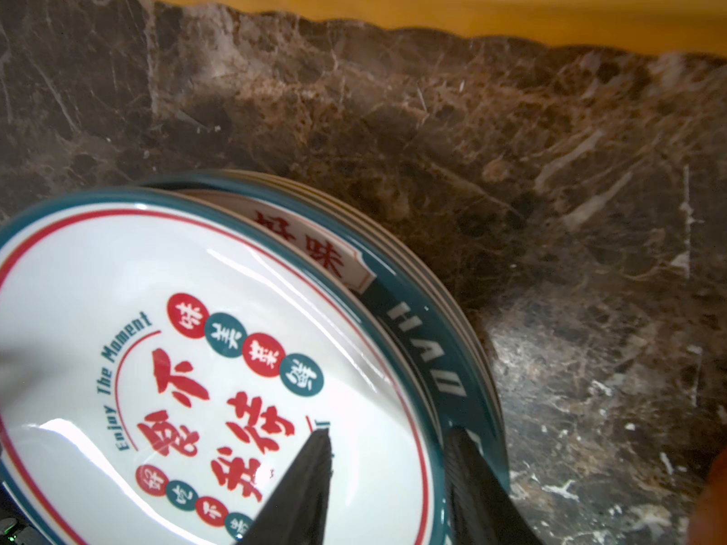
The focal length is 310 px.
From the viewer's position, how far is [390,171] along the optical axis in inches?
4.44

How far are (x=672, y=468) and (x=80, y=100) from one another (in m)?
0.29

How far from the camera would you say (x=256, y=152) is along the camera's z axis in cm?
12.7

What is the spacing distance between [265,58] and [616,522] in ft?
0.76

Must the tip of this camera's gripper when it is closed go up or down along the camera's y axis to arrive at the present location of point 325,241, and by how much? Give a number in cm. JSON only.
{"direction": "up", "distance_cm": 5.9}

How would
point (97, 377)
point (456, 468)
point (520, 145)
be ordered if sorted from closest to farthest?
point (456, 468) < point (520, 145) < point (97, 377)

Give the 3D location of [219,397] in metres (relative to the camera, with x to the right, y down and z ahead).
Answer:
(-0.059, 0.049, 0.133)

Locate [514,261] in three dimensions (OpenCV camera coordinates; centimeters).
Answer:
(5.6, -0.4, 10.8)

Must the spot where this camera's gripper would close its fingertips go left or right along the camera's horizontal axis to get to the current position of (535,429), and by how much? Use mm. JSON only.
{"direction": "right", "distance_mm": 67}

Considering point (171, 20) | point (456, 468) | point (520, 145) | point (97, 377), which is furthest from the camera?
point (97, 377)

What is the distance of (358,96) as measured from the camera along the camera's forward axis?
4.28 inches

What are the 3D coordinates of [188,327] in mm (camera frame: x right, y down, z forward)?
(-67, 20, 124)

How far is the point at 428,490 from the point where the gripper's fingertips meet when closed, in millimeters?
21

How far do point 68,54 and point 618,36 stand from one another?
0.21m

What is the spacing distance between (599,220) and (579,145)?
0.02 m

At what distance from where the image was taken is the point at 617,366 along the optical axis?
0.351 feet

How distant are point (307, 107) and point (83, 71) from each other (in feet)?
0.34

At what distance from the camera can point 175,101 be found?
0.433 feet

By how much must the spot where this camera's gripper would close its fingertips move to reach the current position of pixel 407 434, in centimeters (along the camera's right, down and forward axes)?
(0.7, -0.3, -0.1)

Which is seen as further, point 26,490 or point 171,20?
point 26,490

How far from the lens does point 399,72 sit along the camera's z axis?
0.10 m

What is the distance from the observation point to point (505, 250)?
10.8cm

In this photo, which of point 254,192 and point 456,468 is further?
point 254,192

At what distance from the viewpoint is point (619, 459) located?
0.384ft

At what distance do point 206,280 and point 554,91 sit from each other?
0.13 metres

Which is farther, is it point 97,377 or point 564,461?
point 97,377

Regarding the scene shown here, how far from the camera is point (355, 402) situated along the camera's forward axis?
102 millimetres
